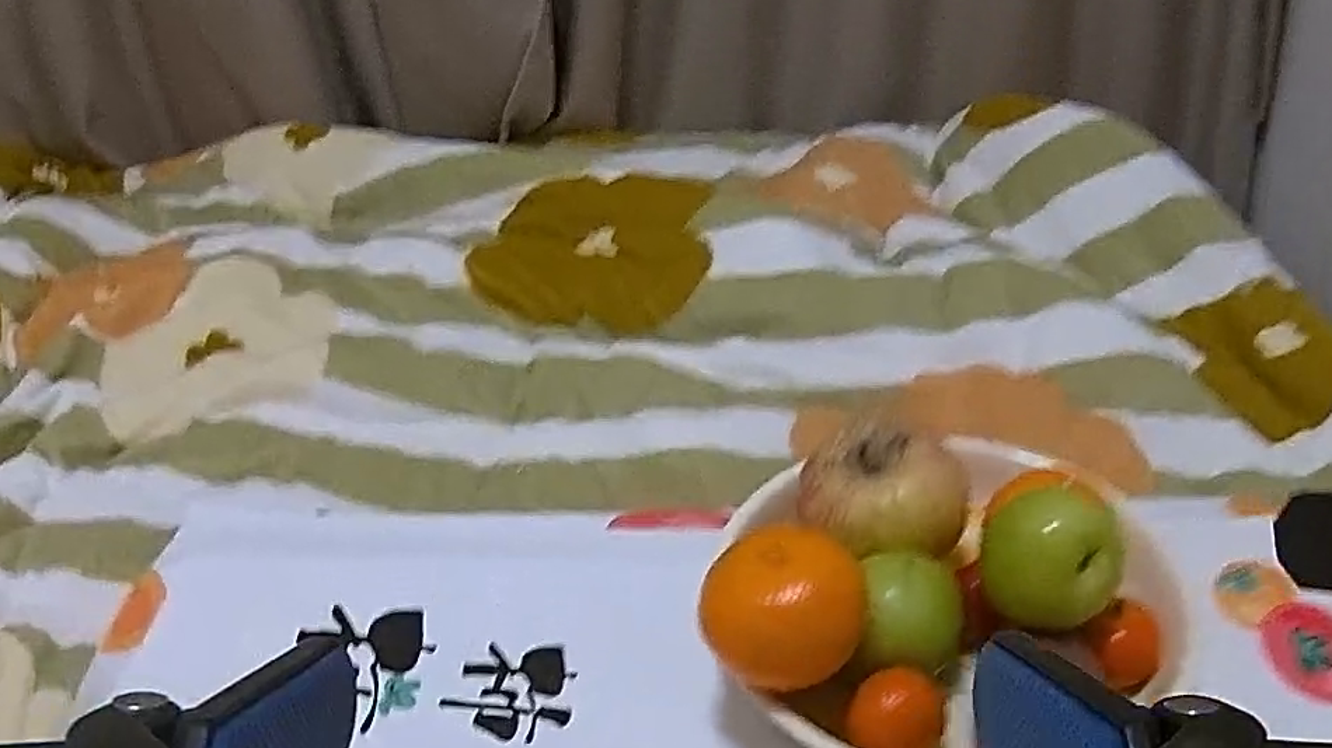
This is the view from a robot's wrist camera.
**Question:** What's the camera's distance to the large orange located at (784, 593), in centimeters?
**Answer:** 34.2 cm

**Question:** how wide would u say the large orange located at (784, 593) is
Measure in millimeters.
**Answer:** 56 mm

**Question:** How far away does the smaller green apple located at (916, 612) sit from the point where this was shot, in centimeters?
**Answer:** 36.8 cm

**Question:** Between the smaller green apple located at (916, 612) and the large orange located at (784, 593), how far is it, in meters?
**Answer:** 0.060 m

